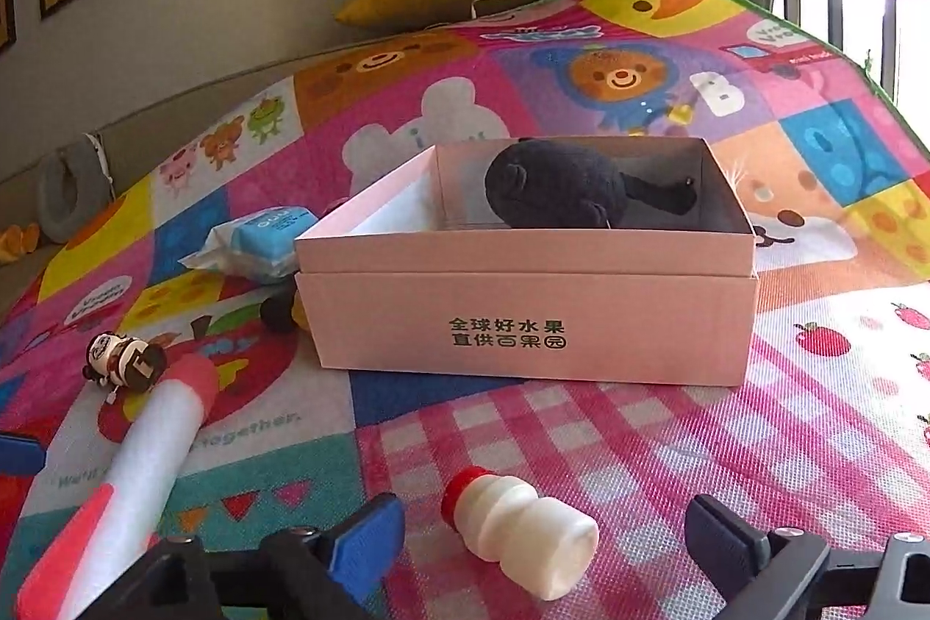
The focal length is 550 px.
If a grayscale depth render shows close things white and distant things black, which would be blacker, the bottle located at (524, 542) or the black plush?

The black plush.

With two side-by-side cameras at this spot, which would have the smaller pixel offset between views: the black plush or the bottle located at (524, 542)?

The black plush.

